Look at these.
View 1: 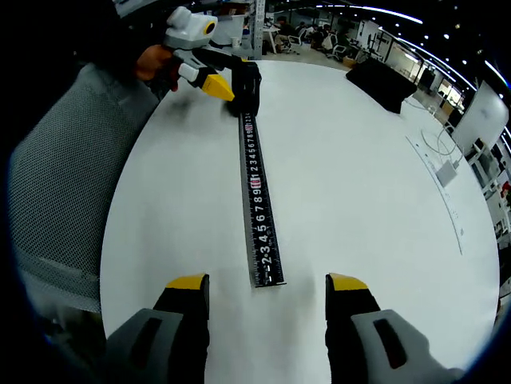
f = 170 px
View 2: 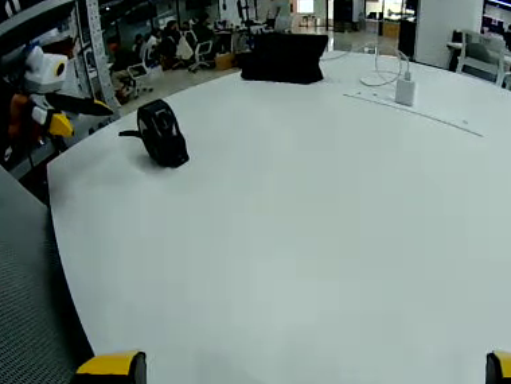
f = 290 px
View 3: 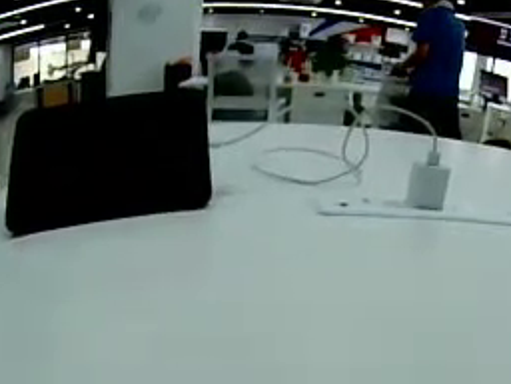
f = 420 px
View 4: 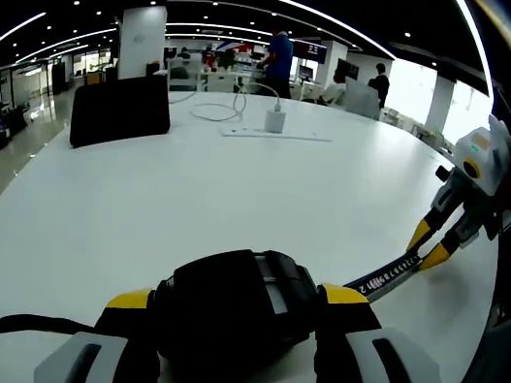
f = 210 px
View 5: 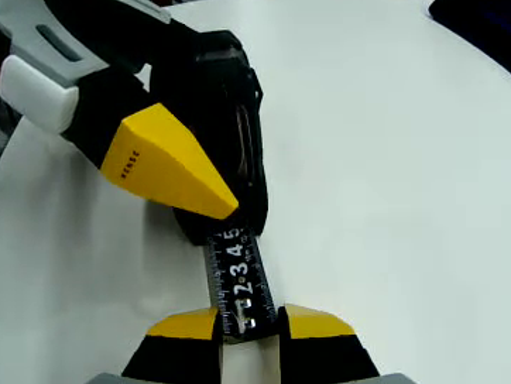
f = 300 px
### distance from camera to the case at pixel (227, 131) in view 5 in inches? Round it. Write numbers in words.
four inches

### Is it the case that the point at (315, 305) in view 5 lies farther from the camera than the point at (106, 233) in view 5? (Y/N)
N

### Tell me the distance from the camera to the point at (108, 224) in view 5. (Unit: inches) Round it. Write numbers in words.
six inches

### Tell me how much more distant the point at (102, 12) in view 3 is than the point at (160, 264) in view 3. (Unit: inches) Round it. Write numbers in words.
one hundred ninety-seven inches

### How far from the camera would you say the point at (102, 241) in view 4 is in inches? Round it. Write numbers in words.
six inches

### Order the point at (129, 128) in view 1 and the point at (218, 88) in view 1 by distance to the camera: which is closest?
the point at (218, 88) in view 1

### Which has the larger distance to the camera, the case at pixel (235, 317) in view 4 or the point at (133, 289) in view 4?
the point at (133, 289) in view 4

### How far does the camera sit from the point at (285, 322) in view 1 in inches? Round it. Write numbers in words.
five inches

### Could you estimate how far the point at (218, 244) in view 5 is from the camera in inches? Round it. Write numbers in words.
five inches

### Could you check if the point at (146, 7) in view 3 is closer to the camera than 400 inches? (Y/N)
Y

